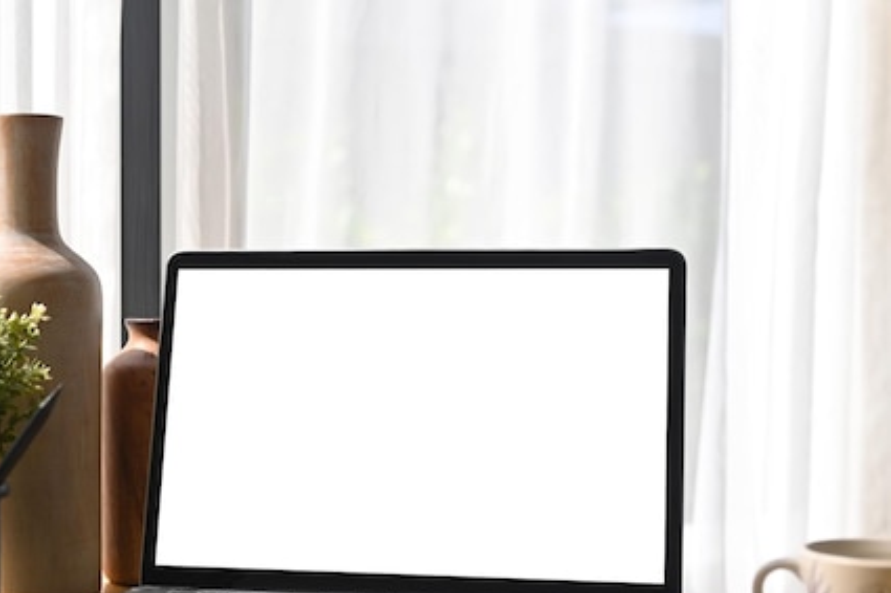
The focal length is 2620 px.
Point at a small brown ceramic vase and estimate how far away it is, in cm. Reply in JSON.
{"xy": [126, 449], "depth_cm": 160.1}
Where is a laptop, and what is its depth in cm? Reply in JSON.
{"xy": [411, 476], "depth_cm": 150.4}
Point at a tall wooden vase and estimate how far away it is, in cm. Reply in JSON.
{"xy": [74, 359], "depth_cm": 155.6}
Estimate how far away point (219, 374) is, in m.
1.542
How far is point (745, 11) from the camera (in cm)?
213.9
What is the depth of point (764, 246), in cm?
213.4
